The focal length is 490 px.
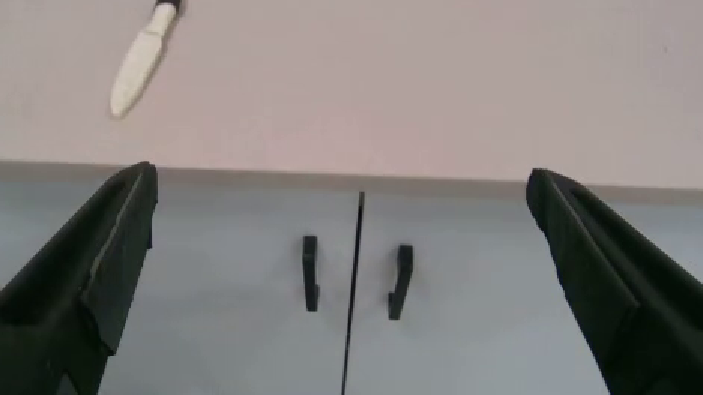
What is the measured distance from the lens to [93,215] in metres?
0.10

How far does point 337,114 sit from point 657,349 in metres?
0.31

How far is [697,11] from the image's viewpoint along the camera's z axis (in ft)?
1.62

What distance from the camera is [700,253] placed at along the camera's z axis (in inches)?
15.52

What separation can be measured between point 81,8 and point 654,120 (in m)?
0.51

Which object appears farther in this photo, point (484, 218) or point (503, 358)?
point (503, 358)

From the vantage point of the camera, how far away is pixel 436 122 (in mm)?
376

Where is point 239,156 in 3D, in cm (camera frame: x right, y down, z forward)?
(-7.9, -2.9, 34.2)

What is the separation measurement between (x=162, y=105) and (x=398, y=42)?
0.21 metres

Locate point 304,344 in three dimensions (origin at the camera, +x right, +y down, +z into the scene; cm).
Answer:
(-5.7, 17.4, 58.1)

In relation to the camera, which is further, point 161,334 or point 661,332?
point 161,334

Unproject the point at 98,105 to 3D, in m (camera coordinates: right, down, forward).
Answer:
(-0.197, -0.071, 0.366)

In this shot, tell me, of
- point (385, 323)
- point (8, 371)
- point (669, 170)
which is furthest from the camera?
point (385, 323)

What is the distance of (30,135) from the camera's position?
1.115 feet

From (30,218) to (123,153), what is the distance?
4.97 inches

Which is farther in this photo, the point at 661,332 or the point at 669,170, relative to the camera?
the point at 669,170

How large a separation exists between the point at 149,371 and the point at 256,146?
498 millimetres

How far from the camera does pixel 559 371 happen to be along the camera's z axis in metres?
0.59

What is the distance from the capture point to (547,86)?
1.346 feet

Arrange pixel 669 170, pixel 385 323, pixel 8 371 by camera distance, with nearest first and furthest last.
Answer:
pixel 8 371
pixel 669 170
pixel 385 323

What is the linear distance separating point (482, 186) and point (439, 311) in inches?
7.81

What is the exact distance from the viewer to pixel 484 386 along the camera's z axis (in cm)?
64.3

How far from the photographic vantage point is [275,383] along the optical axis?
68.8cm
